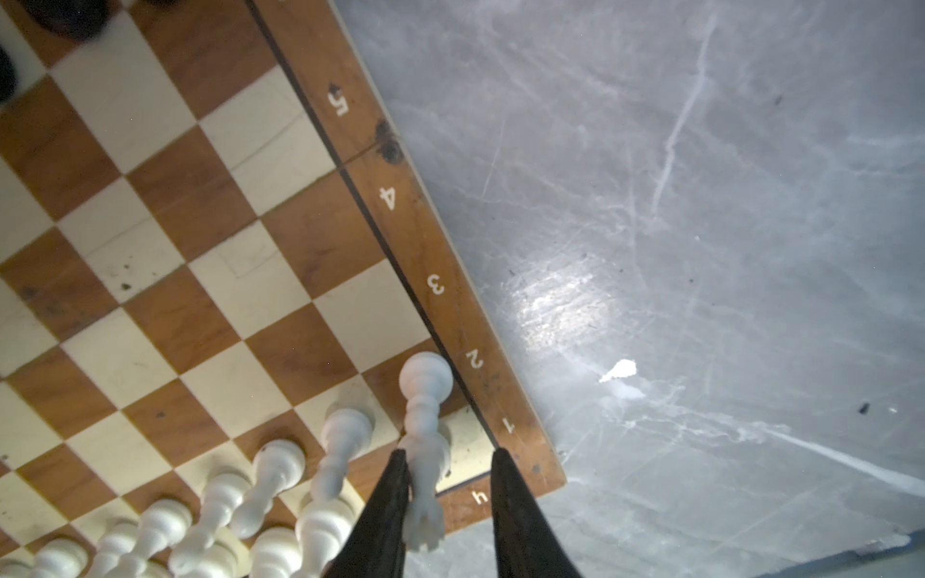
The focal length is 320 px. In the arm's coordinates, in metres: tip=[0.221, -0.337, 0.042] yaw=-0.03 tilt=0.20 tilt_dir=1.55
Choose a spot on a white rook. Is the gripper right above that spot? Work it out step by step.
White rook: pixel (425, 480)
Going straight down, the gripper lands at: (448, 470)
Offset right in the picture ≈ -0.006 m
Offset up in the picture ≈ 0.004 m
Picture right, in the arm's axes = (cos(yaw), sin(yaw)) = (cos(-0.03), sin(-0.03)) = (1.000, -0.030)
Picture up, in the arm's axes = (-sin(yaw), cos(yaw)) = (0.030, 1.000)
Move = offset right * picture right + offset up * picture up = -0.006 * (1.000, -0.030) + 0.004 * (0.030, 1.000) = (-0.006, 0.004) m
New position = tip + move = (0.221, -0.337) + (-0.006, 0.004) = (0.215, -0.333) m
Length of the move = sqrt((-0.006)^2 + 0.004^2) = 0.007 m
Lined up (within 0.02 m)? 0.007 < 0.02, so yes
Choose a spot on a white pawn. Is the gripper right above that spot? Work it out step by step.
White pawn: pixel (425, 386)
Going straight down, the gripper lands at: (448, 470)
Offset right in the picture ≈ -0.007 m
Offset up in the picture ≈ 0.024 m
Picture right, in the arm's axes = (cos(yaw), sin(yaw)) = (cos(-0.03), sin(-0.03)) = (1.000, -0.030)
Picture up, in the arm's axes = (-sin(yaw), cos(yaw)) = (0.030, 1.000)
Move = offset right * picture right + offset up * picture up = -0.007 * (1.000, -0.030) + 0.024 * (0.030, 1.000) = (-0.006, 0.024) m
New position = tip + move = (0.221, -0.337) + (-0.006, 0.024) = (0.215, -0.313) m
Length of the move = sqrt((-0.006)^2 + 0.024^2) = 0.025 m
Lined up (within 0.02 m)? 0.025 >= 0.02, so no
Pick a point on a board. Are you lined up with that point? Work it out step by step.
Board: pixel (410, 220)
Going straight down, the gripper lands at: (448, 470)
Offset right in the picture ≈ -0.011 m
Offset up in the picture ≈ 0.066 m
Picture right, in the arm's axes = (cos(yaw), sin(yaw)) = (cos(-0.03), sin(-0.03)) = (1.000, -0.030)
Picture up, in the arm's axes = (-sin(yaw), cos(yaw)) = (0.030, 1.000)
Move = offset right * picture right + offset up * picture up = -0.011 * (1.000, -0.030) + 0.066 * (0.030, 1.000) = (-0.009, 0.066) m
New position = tip + move = (0.221, -0.337) + (-0.009, 0.066) = (0.212, -0.271) m
Length of the move = sqrt((-0.009)^2 + 0.066^2) = 0.067 m
Lined up (within 0.02 m)? 0.067 >= 0.02, so no
